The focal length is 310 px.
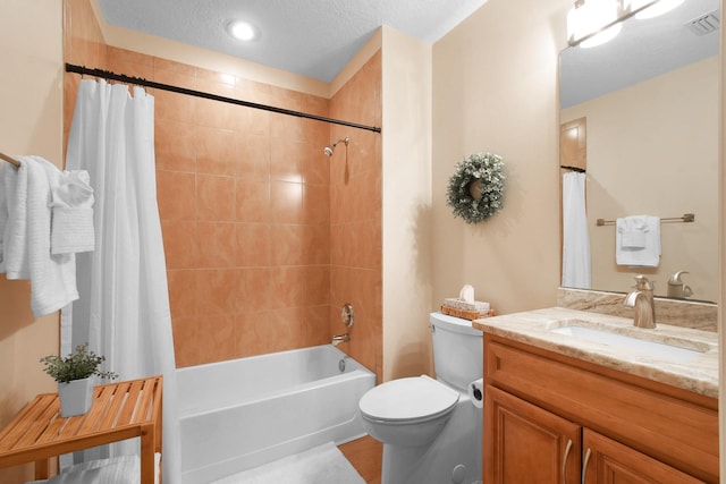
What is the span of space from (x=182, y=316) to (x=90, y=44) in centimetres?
168

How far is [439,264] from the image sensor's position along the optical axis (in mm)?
2125

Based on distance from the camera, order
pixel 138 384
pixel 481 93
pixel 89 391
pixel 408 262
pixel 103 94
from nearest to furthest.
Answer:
pixel 89 391, pixel 138 384, pixel 103 94, pixel 481 93, pixel 408 262

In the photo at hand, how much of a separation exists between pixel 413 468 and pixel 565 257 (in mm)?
1188

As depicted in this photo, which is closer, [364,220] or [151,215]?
[151,215]

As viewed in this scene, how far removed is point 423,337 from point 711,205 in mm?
1573

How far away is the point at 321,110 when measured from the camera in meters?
2.75

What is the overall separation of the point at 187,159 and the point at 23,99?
1238mm

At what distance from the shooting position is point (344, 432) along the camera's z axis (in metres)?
1.98

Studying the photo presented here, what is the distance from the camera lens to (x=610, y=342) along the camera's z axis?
1079 millimetres

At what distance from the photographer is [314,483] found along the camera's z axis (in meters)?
1.63

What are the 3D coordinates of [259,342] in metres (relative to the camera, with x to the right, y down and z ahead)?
(-0.82, 0.79, 2.47)

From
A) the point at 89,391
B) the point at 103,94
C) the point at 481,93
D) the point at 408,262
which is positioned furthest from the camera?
the point at 408,262

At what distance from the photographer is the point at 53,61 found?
1242 mm

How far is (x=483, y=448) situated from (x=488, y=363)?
31 centimetres

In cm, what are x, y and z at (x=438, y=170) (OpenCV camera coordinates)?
(51, -48, 212)

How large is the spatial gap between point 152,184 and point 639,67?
2060 millimetres

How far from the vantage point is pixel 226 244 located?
236cm

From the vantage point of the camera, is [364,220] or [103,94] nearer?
[103,94]

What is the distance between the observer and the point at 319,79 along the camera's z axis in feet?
8.91

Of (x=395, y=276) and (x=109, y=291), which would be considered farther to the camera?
(x=395, y=276)

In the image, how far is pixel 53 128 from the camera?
4.12 feet

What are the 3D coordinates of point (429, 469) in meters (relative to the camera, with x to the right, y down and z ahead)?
(0.31, 1.07, 1.47)
